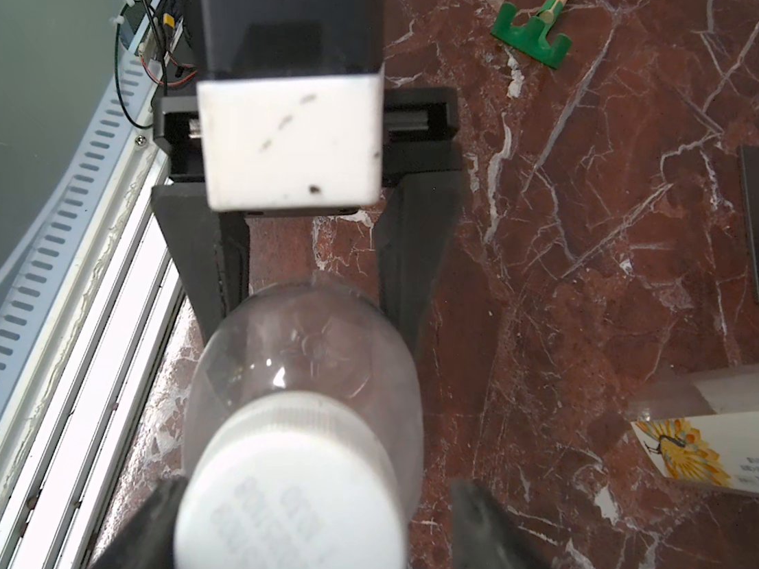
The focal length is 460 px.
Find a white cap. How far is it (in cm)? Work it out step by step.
Position in the image: (288, 519)
Opposite edges: (178, 517), (403, 517)
Span in the image = 403 - 178 = 225 px
True span: about 3.7 cm
Depth = focal length * true span / span in the image = 460 * 3.7 / 225 = 7.6 cm
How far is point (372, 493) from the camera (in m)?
0.076
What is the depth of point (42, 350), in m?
0.360
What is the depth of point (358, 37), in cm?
7.3
